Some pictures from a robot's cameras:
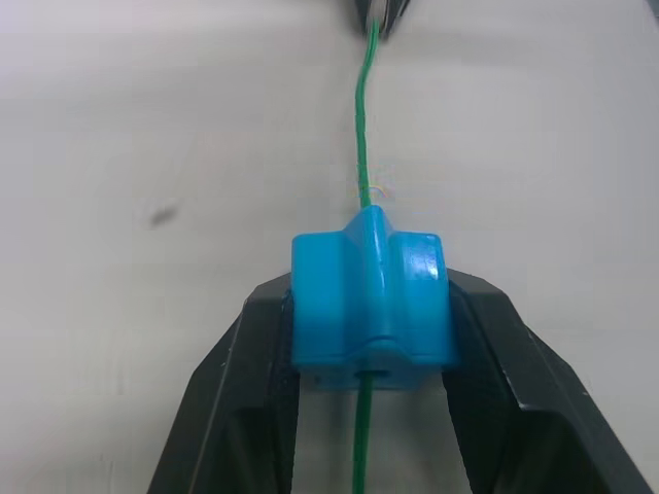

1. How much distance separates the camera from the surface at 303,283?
About 81 millimetres from the camera.
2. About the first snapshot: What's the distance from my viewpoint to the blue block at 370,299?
Looks like 73 millimetres.
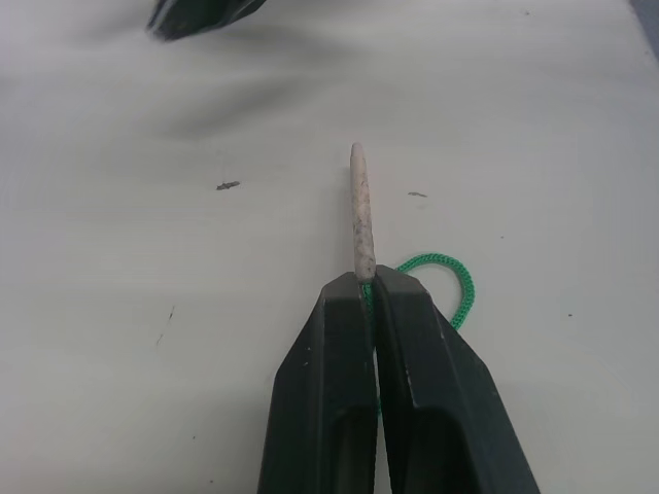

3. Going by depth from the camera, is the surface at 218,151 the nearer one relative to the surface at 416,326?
No.
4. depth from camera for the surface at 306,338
The depth is 71 millimetres.
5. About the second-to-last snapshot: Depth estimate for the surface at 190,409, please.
I'd say 60 millimetres.
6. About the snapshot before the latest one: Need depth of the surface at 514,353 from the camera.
64 millimetres from the camera.
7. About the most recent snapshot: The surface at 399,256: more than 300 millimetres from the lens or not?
No.
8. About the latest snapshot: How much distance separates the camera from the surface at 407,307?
The depth is 72 millimetres.
